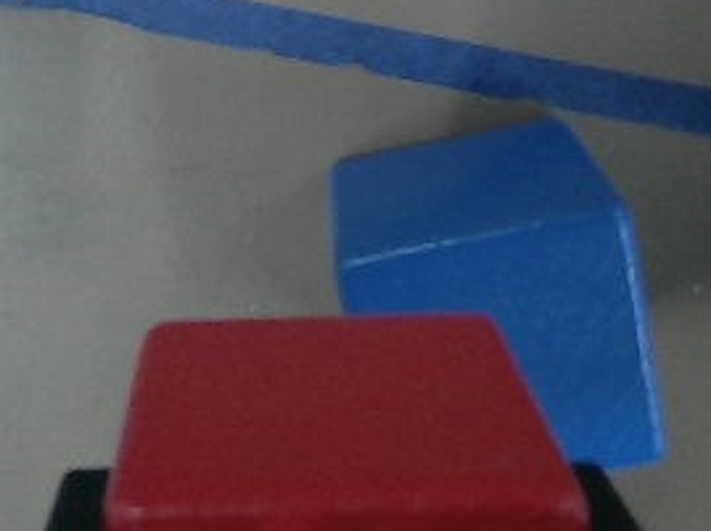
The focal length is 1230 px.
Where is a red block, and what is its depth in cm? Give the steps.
Pixel: (347, 505)
Edge pixels: (107, 520), (585, 520)
Size in pixels = 585 - 107 = 478 px
Actual size ≈ 4.9 cm
Distance = focal length × actual size / size in pixels = 1230 × 4.9 / 478 = 12.6 cm
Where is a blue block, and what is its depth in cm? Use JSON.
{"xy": [500, 223], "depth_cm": 20.5}
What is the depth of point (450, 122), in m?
0.25
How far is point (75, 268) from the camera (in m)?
0.26
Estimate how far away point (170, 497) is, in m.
0.12
